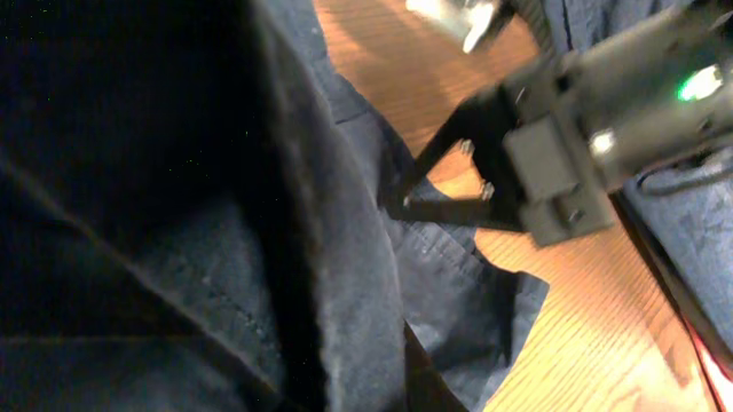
| the spot at pixel [420, 189] depth estimate | 250 mm |
| the spot at pixel [109, 272] to the spot at pixel [420, 189] dist | 177 mm |
| the spot at pixel [172, 37] z distance from camera | 165 mm |
